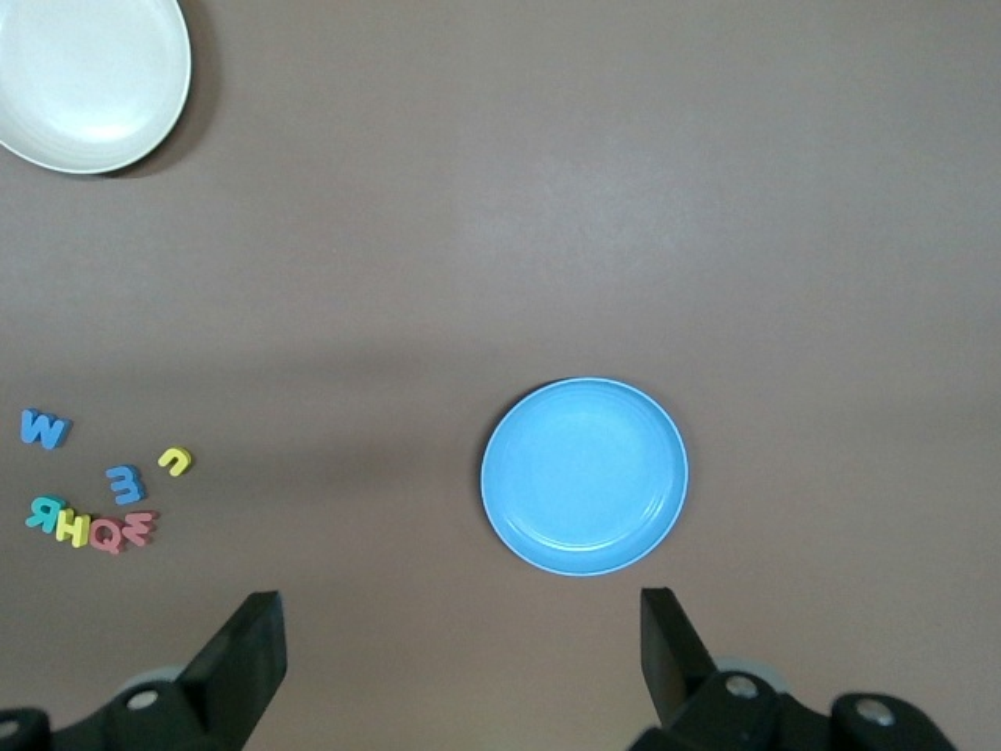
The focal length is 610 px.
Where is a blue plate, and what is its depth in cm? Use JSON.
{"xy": [585, 462], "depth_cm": 59.1}
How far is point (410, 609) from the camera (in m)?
0.61
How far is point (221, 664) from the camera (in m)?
0.12
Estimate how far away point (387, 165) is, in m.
0.54
